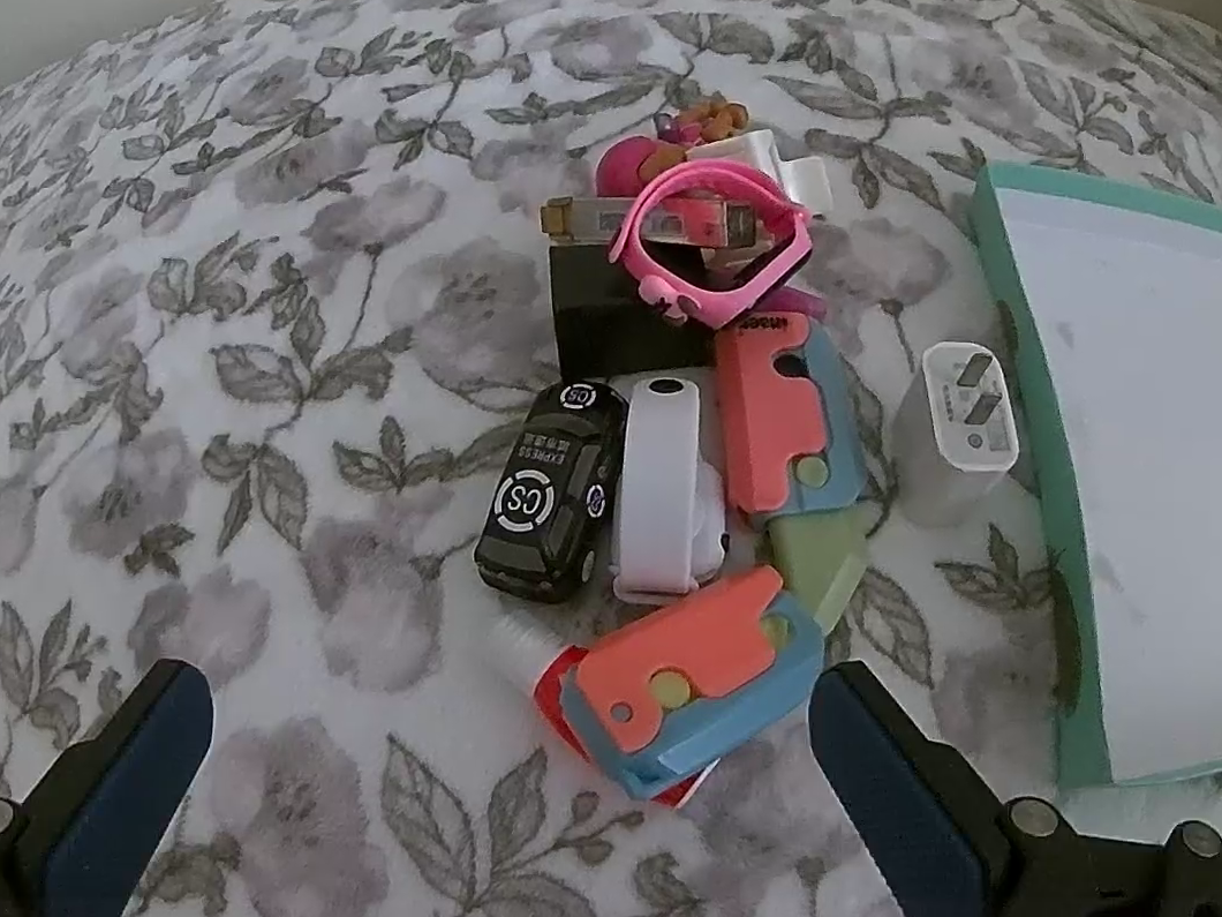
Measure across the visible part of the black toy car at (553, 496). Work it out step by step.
Actual size ≈ 7.1 cm
Opposite edges: (522, 598), (590, 382)
Size in pixels = √((590 − 522)² + (598 − 382)²) = 226 px
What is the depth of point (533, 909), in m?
0.171
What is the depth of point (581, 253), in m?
0.224
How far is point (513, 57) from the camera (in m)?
0.350
